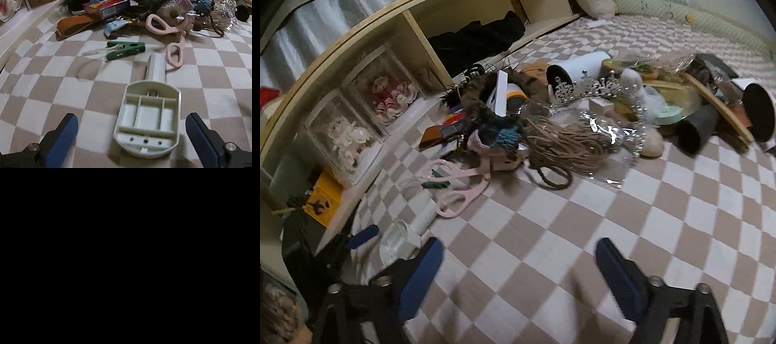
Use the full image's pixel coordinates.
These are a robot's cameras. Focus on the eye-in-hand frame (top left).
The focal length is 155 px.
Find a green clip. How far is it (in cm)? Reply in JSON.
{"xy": [125, 49], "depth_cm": 19.5}
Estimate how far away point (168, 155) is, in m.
0.109
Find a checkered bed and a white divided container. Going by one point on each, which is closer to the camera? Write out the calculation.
Checkered bed: pixel (245, 91), depth ≈ 14.5 cm
White divided container: pixel (146, 122), depth ≈ 11.7 cm
Comparison: 11.7 < 14.5
Answer: white divided container
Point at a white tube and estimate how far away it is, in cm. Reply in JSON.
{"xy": [156, 66], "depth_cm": 15.9}
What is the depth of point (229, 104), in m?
0.137
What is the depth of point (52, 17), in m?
0.306
